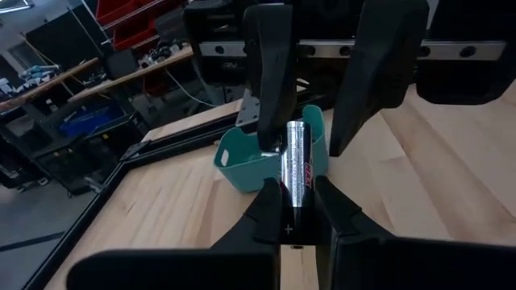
1. Does the silvery battery have a width smaller than 1.1 inches?
(A) Yes (B) No
(A) Yes
2. Toward the silvery battery at x=296, y=136, how far does the teal bin at x=247, y=165 need to go in each camera direction: left/right, up/down, forward/back?
(A) 1.2 inches to the right, then 1.1 inches up, then 8.6 inches back (B) 1.2 inches to the left, then 1.1 inches up, then 8.6 inches back (C) 1.2 inches to the left, then 1.1 inches down, then 8.6 inches back (D) 1.2 inches to the right, then 1.1 inches down, then 8.6 inches back
(A) 1.2 inches to the right, then 1.1 inches up, then 8.6 inches back
